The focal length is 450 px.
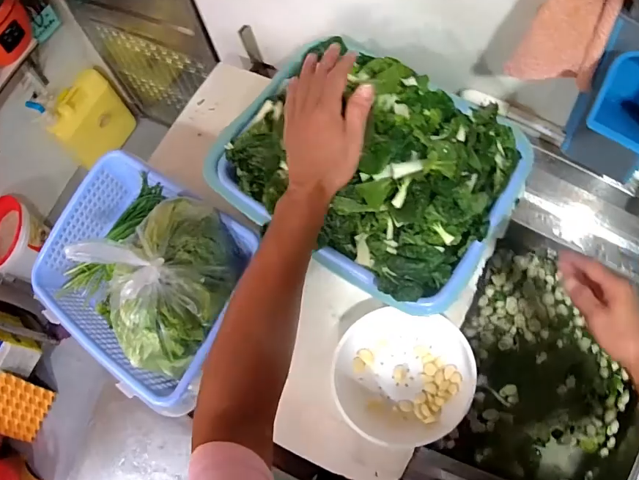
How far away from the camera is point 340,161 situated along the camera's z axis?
17.97 inches

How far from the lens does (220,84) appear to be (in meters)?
0.960

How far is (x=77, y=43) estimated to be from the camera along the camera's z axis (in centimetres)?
165.6

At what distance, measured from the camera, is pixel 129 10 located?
4.521 ft

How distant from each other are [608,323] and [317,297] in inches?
20.15

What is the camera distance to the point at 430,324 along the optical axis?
729mm

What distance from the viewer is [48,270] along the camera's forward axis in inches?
31.64

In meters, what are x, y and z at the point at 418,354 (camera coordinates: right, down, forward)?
(0.161, 0.193, 0.727)

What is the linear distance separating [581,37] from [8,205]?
2013 mm

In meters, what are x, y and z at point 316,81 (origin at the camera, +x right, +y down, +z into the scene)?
(-0.007, -0.175, 0.482)

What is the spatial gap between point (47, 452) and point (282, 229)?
2.070 metres

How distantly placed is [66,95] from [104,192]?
123.9 cm

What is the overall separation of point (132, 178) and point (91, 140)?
1.132 meters

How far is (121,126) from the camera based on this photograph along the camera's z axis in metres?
1.901

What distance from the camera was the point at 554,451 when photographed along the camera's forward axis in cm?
75.5

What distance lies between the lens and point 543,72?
1.606 ft

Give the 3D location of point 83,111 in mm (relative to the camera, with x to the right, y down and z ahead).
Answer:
(-1077, -540, 1758)

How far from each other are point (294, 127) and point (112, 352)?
20.89 inches
